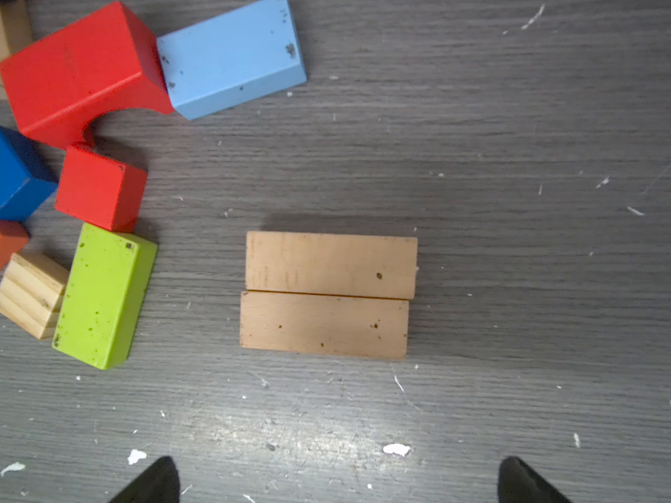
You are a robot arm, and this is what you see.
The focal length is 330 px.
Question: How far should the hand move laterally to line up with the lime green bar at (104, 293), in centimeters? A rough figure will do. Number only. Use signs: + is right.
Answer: -11

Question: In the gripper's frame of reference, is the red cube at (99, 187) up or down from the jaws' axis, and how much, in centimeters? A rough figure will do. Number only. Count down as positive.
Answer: -6

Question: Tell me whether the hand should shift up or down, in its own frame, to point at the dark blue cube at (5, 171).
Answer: up

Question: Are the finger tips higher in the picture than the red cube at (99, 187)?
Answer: no

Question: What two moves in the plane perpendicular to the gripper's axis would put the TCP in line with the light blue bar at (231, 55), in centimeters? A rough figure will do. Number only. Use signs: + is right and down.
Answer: -5, -11

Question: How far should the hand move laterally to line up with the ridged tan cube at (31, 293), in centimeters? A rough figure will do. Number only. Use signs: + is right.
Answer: -16

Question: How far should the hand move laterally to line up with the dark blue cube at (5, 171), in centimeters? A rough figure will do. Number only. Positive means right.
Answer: -16

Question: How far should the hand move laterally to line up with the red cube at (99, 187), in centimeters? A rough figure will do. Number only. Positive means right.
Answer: -11

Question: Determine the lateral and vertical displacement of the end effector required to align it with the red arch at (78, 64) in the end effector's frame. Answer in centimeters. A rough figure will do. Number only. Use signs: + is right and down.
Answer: -11, -10

